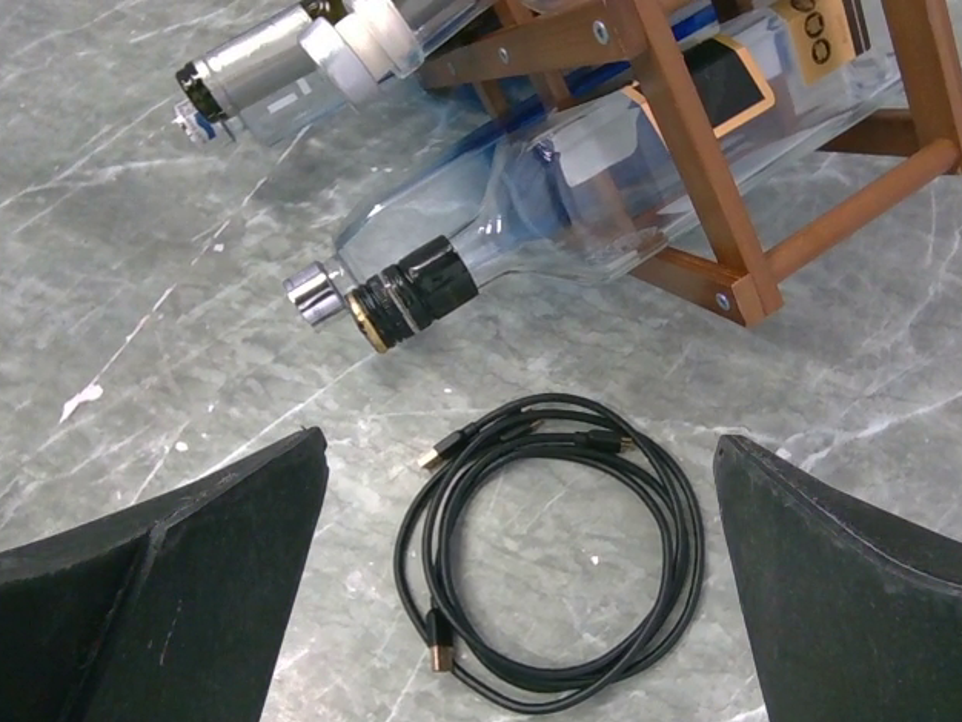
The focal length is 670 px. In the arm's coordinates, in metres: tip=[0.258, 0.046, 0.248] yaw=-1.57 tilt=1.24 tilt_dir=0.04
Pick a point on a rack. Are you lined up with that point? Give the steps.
Rack: pixel (935, 131)
Spot straight below the gripper: (574, 554)
Gap right in the image ≈ 0.155 m
Gap up in the image ≈ 0.148 m
Image right, in the arm's axes = (cos(yaw), sin(yaw)) = (cos(-1.57), sin(-1.57)) = (0.001, -1.000)
Image up, in the arm's axes = (-sin(yaw), cos(yaw)) = (1.000, 0.001)
Move = gap right * image right + gap up * image up = 0.155 * (0.001, -1.000) + 0.148 * (1.000, 0.001) = (0.148, -0.155) m
New position = tip + move = (0.258, 0.046) + (0.148, -0.155) = (0.406, -0.109) m
Distance to move = sqrt(0.148^2 + (-0.155)^2) = 0.214 m
Lined up (within 0.02 m)? 0.214 >= 0.02, so no
